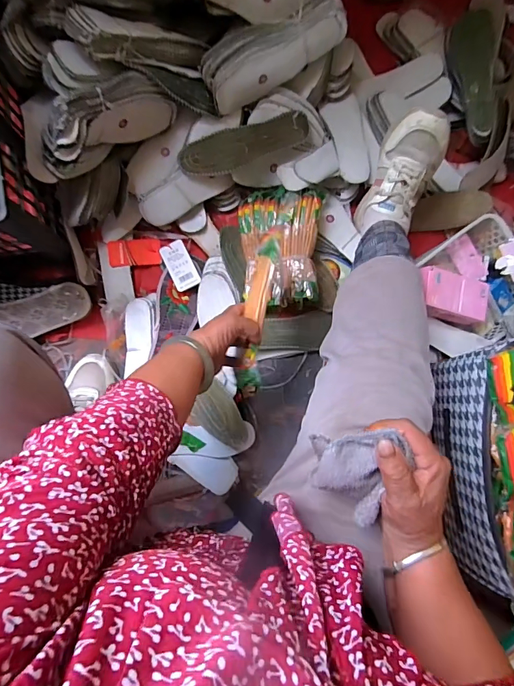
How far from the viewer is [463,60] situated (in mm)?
734

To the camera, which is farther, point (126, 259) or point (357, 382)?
point (126, 259)

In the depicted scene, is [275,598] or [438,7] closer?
[275,598]

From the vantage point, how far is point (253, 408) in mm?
769

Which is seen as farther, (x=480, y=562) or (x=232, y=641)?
(x=480, y=562)

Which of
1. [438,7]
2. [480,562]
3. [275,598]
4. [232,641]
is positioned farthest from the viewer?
[438,7]

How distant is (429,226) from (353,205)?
15.6cm

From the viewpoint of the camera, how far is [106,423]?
31.9 centimetres

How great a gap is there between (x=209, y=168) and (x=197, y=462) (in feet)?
1.688

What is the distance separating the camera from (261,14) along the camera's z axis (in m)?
0.648

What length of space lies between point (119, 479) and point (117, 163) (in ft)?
1.879

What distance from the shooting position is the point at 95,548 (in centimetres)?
22.9

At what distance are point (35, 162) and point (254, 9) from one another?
425mm

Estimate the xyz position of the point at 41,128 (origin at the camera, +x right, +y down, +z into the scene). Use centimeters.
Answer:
(-30.8, -30.6, 57.1)

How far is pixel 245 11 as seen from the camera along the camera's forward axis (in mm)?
657

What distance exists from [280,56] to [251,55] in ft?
0.161

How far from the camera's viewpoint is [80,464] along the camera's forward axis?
274 millimetres

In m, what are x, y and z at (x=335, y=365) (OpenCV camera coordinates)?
(0.093, 0.026, 0.481)

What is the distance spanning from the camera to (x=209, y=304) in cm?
71.3

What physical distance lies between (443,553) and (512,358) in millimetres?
227

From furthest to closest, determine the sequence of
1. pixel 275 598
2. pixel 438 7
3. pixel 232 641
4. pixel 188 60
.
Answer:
pixel 438 7
pixel 188 60
pixel 275 598
pixel 232 641

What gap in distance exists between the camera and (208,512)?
739mm

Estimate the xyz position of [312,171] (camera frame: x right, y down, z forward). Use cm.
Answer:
(9.5, -29.3, 69.7)
